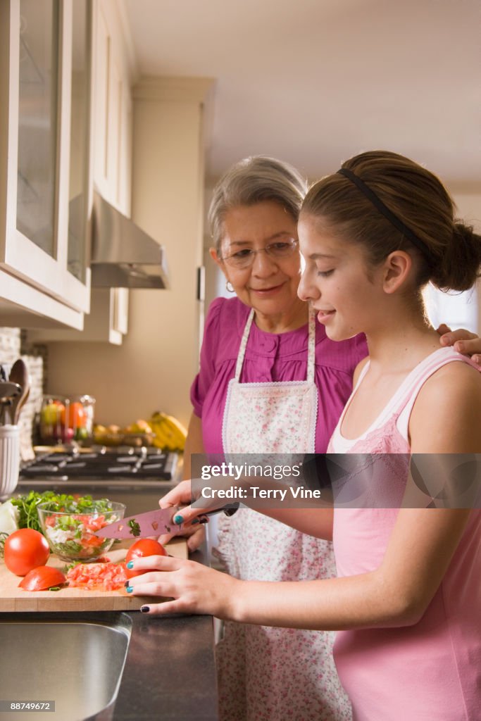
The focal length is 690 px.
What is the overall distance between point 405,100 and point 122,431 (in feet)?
6.35

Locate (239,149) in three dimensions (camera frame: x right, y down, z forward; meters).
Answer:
(-0.01, -1.28, 4.15)

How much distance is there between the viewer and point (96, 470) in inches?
82.7

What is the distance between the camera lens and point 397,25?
8.31 feet

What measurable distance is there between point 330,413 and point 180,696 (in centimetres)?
74

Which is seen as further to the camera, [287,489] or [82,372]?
[82,372]

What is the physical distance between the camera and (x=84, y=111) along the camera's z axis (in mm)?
1764

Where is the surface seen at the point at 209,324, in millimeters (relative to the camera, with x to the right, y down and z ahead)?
(-69, -79, 1534)

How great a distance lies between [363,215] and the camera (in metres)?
0.81

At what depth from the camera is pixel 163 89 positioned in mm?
3162

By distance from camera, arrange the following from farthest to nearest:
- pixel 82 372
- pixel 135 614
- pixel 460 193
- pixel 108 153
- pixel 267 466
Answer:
pixel 82 372
pixel 108 153
pixel 267 466
pixel 460 193
pixel 135 614

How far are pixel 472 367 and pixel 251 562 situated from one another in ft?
2.52

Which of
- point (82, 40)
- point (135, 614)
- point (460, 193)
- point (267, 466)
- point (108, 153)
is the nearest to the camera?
point (135, 614)

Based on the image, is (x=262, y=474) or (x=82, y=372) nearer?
(x=262, y=474)

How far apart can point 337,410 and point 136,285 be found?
1317 mm

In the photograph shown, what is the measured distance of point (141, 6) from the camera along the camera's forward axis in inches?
99.8

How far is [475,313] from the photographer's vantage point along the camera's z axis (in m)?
1.01

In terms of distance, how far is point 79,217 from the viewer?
1788 millimetres

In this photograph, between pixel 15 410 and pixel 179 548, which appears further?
pixel 15 410

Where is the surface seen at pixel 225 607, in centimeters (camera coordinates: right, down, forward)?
(-2, 29, 82)

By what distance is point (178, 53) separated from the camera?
9.51ft

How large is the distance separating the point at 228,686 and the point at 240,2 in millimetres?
2219

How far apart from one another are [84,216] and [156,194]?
1.38m
